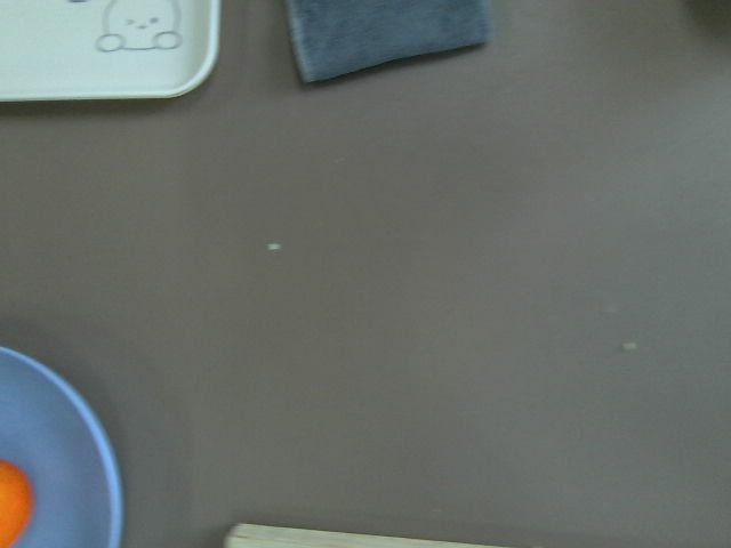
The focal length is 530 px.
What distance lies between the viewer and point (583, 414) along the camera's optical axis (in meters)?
0.33

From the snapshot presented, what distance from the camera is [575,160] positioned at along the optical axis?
33.7cm

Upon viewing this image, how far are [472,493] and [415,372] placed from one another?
3.35 inches

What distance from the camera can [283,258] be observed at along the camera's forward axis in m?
0.35

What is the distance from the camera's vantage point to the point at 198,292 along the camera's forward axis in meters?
0.35

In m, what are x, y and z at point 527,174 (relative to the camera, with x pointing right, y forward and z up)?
(0.103, 0.339, 0.063)

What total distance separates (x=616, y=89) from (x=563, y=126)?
40 millimetres

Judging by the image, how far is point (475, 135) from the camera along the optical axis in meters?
0.34

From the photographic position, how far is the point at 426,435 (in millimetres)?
342

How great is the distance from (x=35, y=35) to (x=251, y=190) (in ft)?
0.62

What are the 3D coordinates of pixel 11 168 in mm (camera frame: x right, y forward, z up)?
(-248, 367, 73)

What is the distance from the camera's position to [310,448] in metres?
0.35

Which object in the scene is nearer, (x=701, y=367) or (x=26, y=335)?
(x=701, y=367)

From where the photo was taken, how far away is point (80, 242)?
0.36 metres

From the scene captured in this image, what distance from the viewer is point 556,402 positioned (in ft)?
1.10

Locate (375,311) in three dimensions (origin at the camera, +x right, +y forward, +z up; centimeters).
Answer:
(0.5, 34.7, -2.6)

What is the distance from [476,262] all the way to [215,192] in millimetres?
180

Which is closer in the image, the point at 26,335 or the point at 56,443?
the point at 56,443

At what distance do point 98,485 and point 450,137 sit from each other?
1.024 ft

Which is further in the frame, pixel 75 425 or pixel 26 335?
pixel 26 335

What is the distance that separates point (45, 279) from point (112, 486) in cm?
14.9
